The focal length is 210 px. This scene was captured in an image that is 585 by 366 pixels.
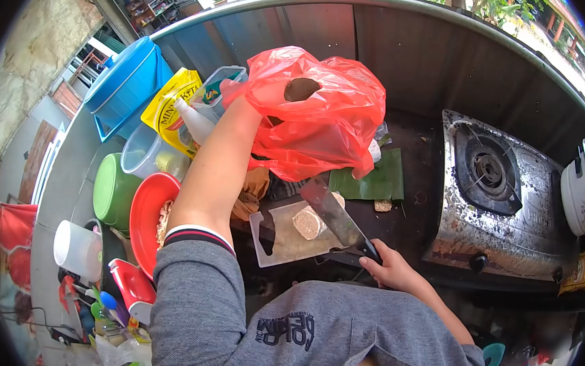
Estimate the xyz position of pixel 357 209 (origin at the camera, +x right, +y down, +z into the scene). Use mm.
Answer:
(156, 65, 495)

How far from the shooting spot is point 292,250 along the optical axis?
492mm

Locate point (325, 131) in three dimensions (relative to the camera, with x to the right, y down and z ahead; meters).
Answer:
(0.062, -0.097, 0.390)

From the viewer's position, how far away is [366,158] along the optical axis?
12.18 inches

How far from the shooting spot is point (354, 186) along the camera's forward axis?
0.516 metres

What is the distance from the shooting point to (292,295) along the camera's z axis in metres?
0.268

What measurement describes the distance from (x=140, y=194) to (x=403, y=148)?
84.9cm

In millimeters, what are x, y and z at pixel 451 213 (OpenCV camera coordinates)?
(307, 58, 323)

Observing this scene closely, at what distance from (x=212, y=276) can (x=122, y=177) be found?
0.691 m

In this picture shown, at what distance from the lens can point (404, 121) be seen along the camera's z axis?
576 mm

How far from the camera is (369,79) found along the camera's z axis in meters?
0.339

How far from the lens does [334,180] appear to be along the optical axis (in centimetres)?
53.9

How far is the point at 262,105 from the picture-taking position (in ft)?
0.773

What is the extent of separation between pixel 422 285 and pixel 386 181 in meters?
0.278

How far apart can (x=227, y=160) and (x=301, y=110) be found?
0.111 m

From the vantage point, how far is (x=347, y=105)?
252mm

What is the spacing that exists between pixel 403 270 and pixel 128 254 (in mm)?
999

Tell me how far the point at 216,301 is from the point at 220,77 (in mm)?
616
